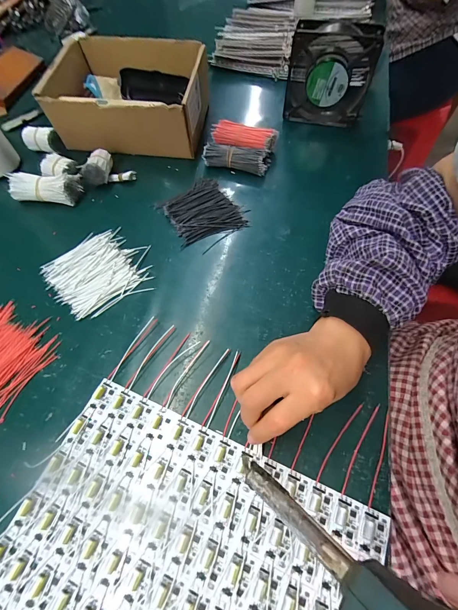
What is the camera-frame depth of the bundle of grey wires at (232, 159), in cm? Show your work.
Edges: (202, 154), (269, 164)
True span across the line of sight ≈ 10.4 cm
Span in the image = √((269 - 202)² + (164 - 154)²) = 68 px
Focal length ≈ 290 px
Depth = focal length × true span / span in the image = 290 × 10.4 / 68 = 44.4 cm
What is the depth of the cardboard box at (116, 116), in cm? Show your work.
Edges: (33, 96), (209, 96)
True span across the line of sight ≈ 28.2 cm
Span in the image = 209 - 33 = 176 px
Depth = focal length × true span / span in the image = 290 × 28.2 / 176 = 46.5 cm
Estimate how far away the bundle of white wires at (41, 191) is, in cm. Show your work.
Edges: (8, 184), (83, 192)
True span across the line of sight ≈ 10.9 cm
Span in the image = √((83 - 8)² + (192 - 184)²) = 75 px
Depth = focal length × true span / span in the image = 290 × 10.9 / 75 = 42.1 cm
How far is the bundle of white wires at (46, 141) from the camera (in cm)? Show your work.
Edges: (21, 138), (61, 140)
True span across the line of sight ≈ 6.5 cm
Span in the image = √((61 - 21)² + (140 - 138)²) = 40 px
Depth = focal length × true span / span in the image = 290 × 6.5 / 40 = 47.1 cm
